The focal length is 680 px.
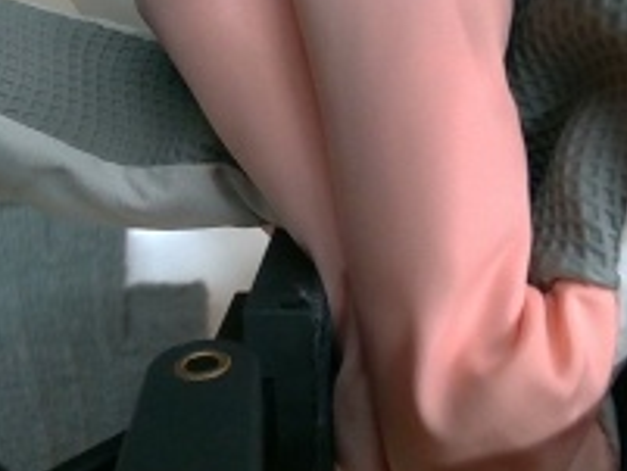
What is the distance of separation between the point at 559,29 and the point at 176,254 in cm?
21.8

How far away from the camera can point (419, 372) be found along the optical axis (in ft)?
0.23

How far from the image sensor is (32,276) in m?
0.25

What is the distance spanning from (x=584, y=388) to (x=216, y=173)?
52mm

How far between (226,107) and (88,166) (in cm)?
2.2

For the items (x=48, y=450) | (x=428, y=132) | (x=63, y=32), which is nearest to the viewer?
(x=428, y=132)

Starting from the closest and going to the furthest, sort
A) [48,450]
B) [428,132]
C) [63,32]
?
[428,132]
[63,32]
[48,450]

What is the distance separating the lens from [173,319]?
0.26m

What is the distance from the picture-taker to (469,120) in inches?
2.63

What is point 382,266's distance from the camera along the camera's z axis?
71 millimetres

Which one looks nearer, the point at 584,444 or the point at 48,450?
the point at 584,444

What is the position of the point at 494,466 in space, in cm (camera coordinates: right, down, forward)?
(1.9, 2.5, 7.1)

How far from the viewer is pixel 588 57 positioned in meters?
0.07

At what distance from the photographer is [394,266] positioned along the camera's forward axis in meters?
0.07

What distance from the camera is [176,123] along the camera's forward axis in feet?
0.30

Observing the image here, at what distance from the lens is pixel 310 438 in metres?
0.08

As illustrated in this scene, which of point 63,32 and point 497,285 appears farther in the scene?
point 63,32

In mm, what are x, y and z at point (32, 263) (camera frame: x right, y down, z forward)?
(-98, 10, 252)

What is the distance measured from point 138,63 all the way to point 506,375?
6.3 centimetres

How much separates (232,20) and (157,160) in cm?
2.3

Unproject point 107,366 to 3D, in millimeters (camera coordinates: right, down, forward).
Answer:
(-71, 46, 249)

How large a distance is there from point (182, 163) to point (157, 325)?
0.18 m

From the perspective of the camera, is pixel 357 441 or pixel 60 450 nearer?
pixel 357 441
